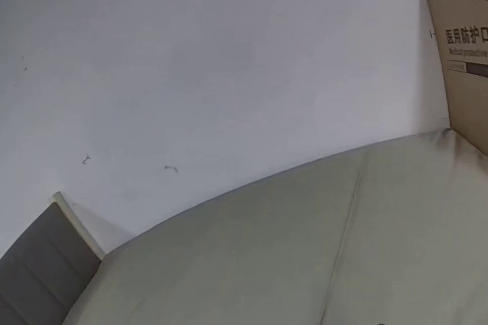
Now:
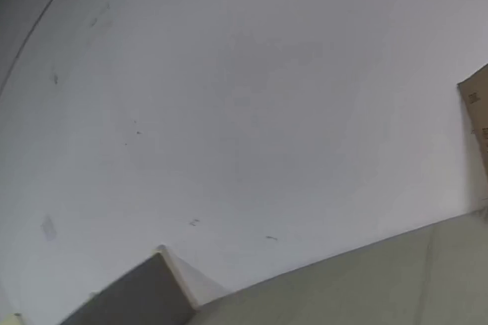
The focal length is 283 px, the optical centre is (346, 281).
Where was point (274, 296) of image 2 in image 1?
[171, 242]
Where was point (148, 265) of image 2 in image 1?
[45, 218]
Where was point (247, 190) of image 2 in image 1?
[140, 112]
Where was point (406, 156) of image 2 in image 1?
[340, 58]
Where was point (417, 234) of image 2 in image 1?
[348, 156]
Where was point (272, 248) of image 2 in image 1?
[173, 179]
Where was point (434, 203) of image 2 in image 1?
[373, 119]
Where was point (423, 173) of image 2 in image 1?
[361, 80]
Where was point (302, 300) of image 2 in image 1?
[197, 249]
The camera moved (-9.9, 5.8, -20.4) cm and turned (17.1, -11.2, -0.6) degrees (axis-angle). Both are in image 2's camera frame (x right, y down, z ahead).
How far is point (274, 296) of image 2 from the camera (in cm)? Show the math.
In image 1: (171, 242)
Lens distortion: too large to triangulate
Estimated depth ~ 103.1 cm
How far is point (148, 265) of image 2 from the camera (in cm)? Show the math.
In image 1: (45, 218)
Lens distortion: too large to triangulate
Estimated depth ~ 112.8 cm
